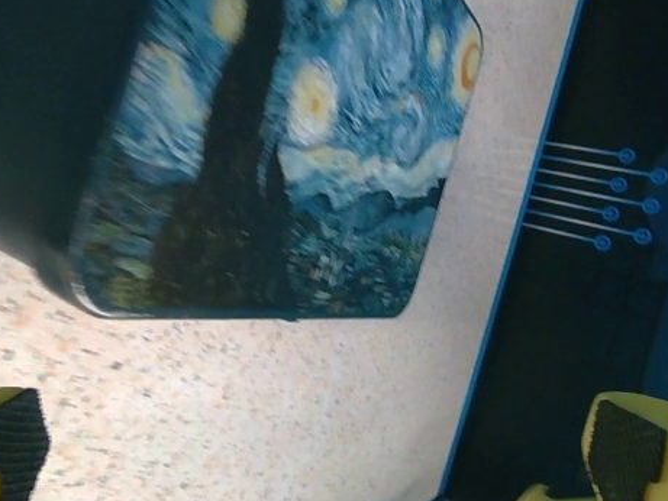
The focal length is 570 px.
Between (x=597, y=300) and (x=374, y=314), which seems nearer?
(x=374, y=314)

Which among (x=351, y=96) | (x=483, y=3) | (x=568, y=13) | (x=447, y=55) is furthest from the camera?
(x=568, y=13)

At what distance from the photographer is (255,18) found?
0.405 feet

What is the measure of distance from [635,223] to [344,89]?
631mm

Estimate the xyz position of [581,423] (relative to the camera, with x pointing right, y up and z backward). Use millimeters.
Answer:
(289, -201, -687)

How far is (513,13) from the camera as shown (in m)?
0.493

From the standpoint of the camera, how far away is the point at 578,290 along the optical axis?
70.4 cm

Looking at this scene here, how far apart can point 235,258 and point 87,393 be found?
10.7 cm

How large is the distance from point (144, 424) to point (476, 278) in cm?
42.8

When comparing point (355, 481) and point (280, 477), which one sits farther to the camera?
point (355, 481)

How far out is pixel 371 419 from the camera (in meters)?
0.452

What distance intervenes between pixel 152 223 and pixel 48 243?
2.0 centimetres

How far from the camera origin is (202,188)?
0.124m

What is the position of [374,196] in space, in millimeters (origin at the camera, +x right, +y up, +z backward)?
(14, 19, -194)

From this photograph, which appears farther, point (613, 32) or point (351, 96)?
point (613, 32)

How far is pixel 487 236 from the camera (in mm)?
595

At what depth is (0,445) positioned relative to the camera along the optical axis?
0.081 meters

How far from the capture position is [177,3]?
0.343 feet

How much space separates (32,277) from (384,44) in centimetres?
13.4

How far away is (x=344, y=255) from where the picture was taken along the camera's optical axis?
187mm

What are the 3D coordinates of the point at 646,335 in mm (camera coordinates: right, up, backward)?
(356, -96, -666)

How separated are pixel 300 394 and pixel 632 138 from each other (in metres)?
0.566

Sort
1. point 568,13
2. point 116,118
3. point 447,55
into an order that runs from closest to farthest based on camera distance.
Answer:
point 116,118 < point 447,55 < point 568,13
